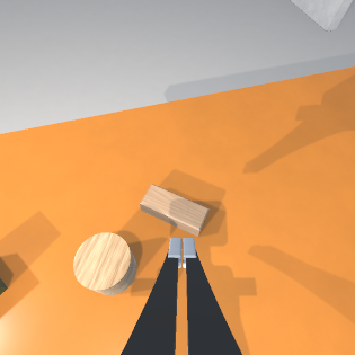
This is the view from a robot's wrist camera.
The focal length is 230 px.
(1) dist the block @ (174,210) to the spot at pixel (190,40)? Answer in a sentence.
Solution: The distance is about 164.9 cm.
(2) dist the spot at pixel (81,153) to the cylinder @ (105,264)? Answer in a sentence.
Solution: My estimate is 14.5 cm.
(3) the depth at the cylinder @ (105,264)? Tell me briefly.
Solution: Around 16.9 cm.
